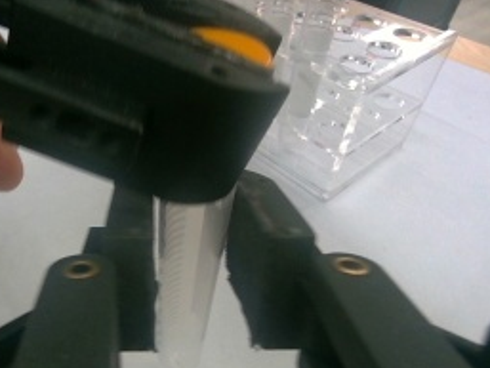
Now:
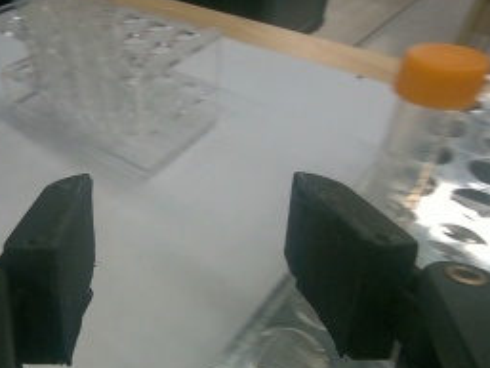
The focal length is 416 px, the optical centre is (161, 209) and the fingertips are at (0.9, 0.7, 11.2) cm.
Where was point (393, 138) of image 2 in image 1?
out of view
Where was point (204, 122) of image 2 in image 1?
[393, 144]
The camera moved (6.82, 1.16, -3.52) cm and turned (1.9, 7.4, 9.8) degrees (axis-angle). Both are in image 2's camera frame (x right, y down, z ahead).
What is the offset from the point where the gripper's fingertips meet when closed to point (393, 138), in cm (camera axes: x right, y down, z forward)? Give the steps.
Same point in image 1: out of view, so can't triangulate
Depth ≈ 12.6 cm
Right of the camera = (x - centre x) * depth / focal length = (393 - 161) * 12.6 / 416 = 7.0 cm
Down from the camera = (y - centre y) * depth / focal length = (138 - 209) * 12.6 / 416 = -2.2 cm
Offset = (right, down, depth) - fingertips = (7.0, -2.2, 12.6) - (0.9, 0.7, 11.2) = (6.1, -2.9, 1.4) cm
Between the fingers? no
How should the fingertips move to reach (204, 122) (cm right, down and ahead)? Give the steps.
Same point in image 1: (393, 144)
Lens distortion: small
Without the rotation = (393, 144) rotated by (-1.9, -7.4, -9.8) degrees = (314, 130)
Parallax in x = 314 - 204 = 110 px
Pixels from centre = 314 - 161 = 153 px
Depth = (focal length * move right - pixels from centre * move ahead) / parallax = (416 * 6.82 - 153 * (-3.52)) / 110 = (2837.12 - (-538.56)) / 110 = 3375.68 / 110 = 30.7 cm
Right of the camera = (x - centre x) * depth / focal length = (204 - 161) * 30.7 / 416 = 3.2 cm
Down from the camera = (y - centre y) * depth / focal length = (122 - 209) * 30.7 / 416 = -6.4 cm
Offset = (right, down, depth) - fingertips = (3.2, -6.4, 30.7) - (0.9, 0.7, 11.2) = (2.3, -7.1, 19.5) cm
Between the fingers? no
